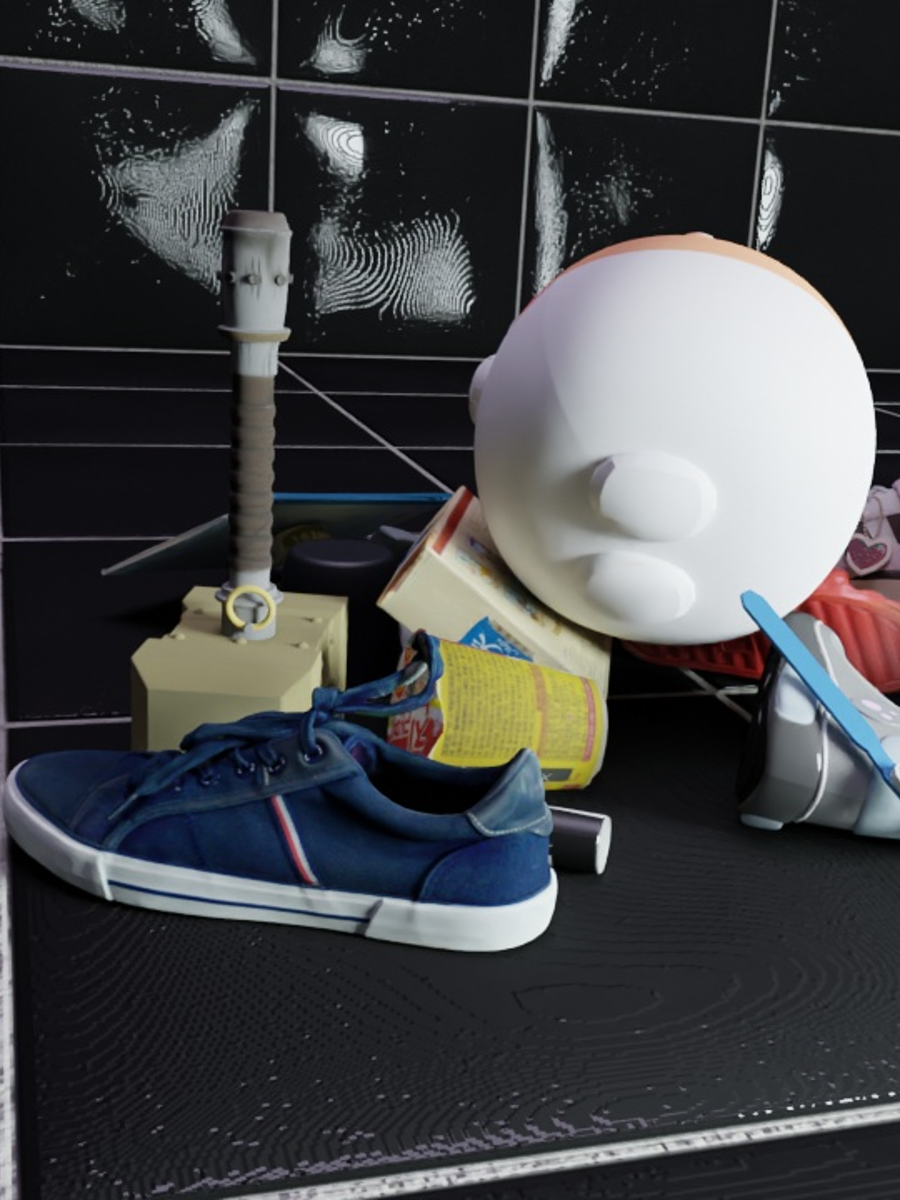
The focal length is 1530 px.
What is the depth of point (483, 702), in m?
0.86
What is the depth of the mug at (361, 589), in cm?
109.6
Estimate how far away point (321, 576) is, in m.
1.18
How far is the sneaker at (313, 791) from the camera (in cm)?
76.6
